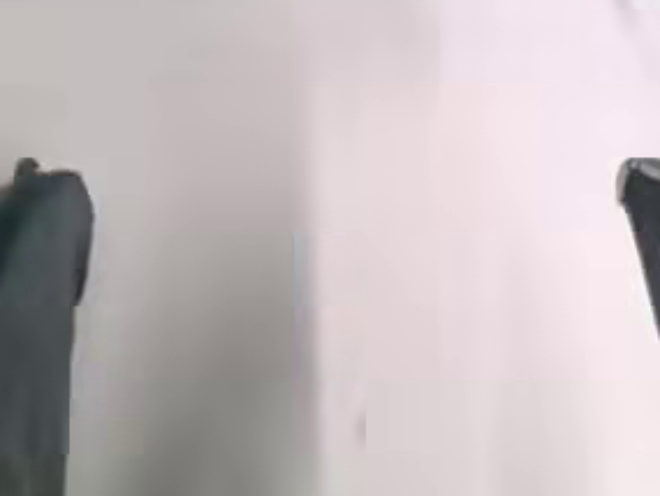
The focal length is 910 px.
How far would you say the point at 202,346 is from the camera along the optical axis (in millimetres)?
114

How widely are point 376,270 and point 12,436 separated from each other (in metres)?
0.080

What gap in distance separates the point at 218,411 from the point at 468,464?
46 mm

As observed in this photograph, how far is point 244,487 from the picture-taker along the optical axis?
0.111 meters

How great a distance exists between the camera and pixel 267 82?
140 mm

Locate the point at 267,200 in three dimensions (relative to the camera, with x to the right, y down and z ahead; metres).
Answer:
(-0.009, -0.007, 0.132)

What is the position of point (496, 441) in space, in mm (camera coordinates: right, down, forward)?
(26, 30, 146)

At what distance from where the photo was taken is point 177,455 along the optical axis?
106 millimetres

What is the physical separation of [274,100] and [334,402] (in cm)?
4.6

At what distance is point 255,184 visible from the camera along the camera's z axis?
13.1 centimetres

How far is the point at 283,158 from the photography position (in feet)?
0.450

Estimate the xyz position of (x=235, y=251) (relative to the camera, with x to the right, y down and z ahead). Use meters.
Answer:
(-0.013, 0.000, 0.124)

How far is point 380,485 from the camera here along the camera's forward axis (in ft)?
0.418

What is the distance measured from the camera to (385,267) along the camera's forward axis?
0.144 meters

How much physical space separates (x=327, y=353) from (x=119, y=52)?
0.164ft

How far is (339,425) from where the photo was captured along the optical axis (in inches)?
4.96
